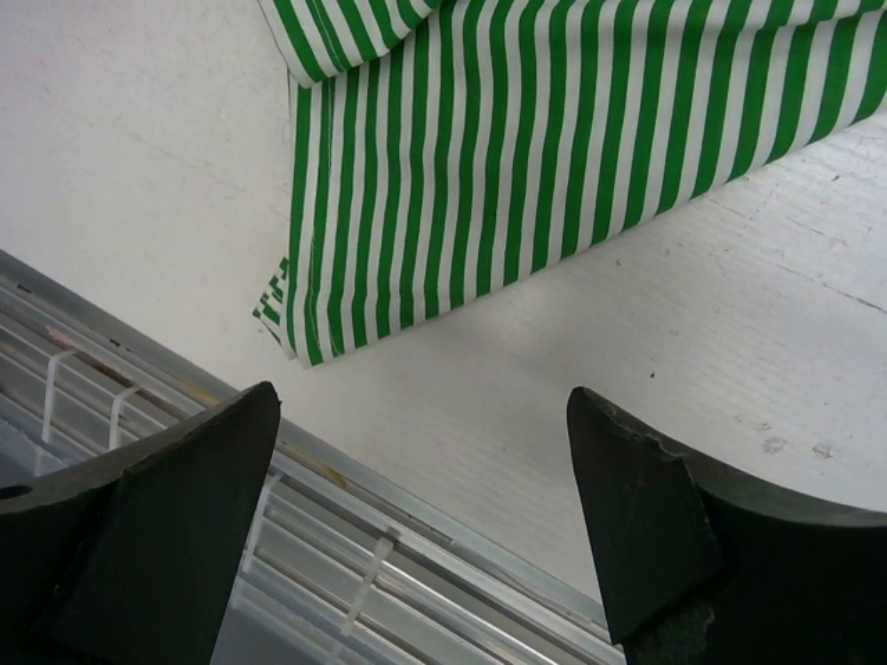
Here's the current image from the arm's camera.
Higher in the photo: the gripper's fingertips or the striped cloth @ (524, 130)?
The striped cloth @ (524, 130).
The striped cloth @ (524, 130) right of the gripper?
Yes.
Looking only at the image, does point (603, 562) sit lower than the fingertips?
Yes.
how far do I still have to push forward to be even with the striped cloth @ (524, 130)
Roughly 0.088 meters.
